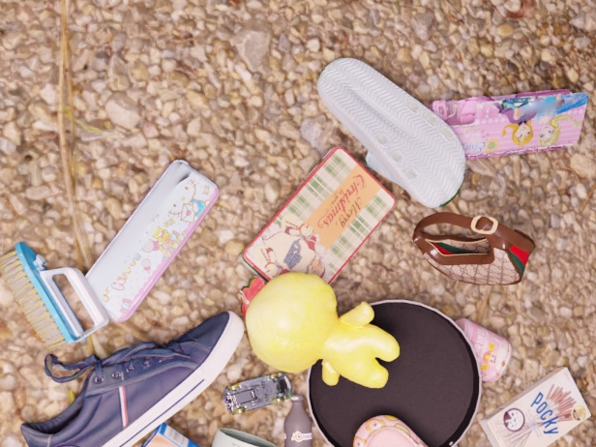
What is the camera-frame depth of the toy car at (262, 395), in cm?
113.4
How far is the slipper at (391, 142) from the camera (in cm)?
118.5
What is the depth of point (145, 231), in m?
1.08
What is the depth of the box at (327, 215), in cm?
115.8
